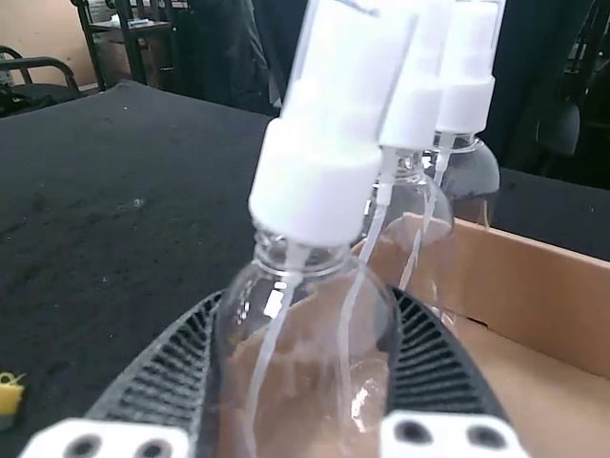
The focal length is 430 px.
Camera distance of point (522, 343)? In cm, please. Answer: 21.0
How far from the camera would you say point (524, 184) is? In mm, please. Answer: 322
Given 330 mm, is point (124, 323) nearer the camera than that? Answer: Yes
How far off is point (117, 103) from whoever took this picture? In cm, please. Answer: 49.4
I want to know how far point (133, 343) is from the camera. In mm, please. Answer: 201
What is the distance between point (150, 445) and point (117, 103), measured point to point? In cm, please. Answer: 48.9
